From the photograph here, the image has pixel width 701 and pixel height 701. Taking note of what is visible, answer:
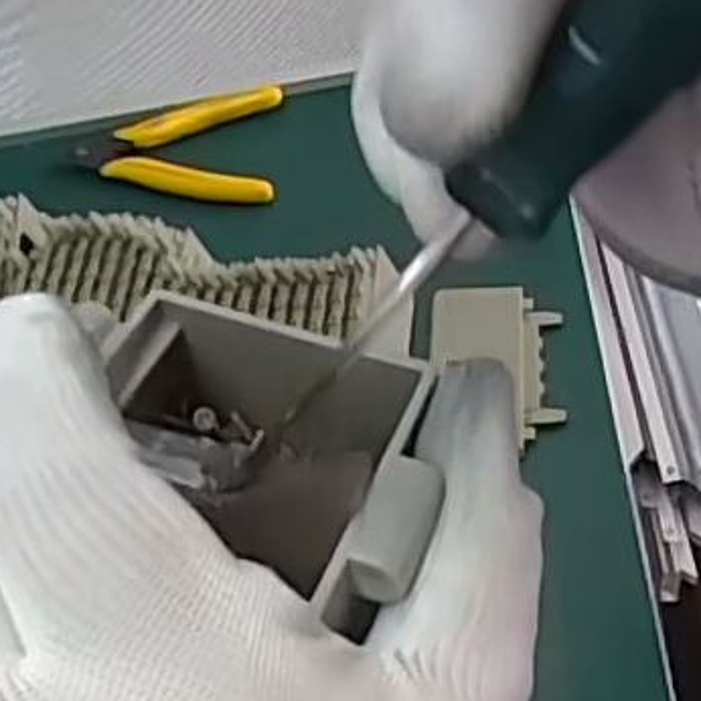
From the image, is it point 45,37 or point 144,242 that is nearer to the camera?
point 144,242

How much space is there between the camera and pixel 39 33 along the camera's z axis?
795mm

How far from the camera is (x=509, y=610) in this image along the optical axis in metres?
0.174

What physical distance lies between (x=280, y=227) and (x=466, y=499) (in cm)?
49.8

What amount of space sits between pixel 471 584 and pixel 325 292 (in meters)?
0.320

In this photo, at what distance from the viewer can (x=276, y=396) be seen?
216 millimetres

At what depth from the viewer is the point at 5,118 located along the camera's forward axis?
829 mm

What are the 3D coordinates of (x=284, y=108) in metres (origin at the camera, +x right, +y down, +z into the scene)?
(-0.036, -0.132, 0.626)

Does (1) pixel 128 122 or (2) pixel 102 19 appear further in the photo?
(2) pixel 102 19

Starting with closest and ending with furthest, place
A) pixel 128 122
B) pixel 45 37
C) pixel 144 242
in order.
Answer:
1. pixel 144 242
2. pixel 128 122
3. pixel 45 37

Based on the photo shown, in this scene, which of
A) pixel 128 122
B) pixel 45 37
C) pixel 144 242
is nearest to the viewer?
pixel 144 242

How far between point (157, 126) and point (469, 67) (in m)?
0.514

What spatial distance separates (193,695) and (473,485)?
0.181 ft

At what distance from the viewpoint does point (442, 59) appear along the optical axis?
0.409ft

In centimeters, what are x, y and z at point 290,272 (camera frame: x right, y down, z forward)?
(-2.5, -3.3, 49.3)

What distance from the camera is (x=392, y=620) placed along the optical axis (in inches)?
6.77

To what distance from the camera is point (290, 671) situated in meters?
0.146

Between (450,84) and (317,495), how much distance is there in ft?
0.252

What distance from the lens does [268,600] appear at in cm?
14.9

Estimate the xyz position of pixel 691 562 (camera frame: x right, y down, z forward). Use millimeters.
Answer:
(183, 113, 613)

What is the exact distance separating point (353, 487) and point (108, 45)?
0.695 metres

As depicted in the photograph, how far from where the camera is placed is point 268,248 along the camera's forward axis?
0.668 meters

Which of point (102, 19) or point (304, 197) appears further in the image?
point (102, 19)
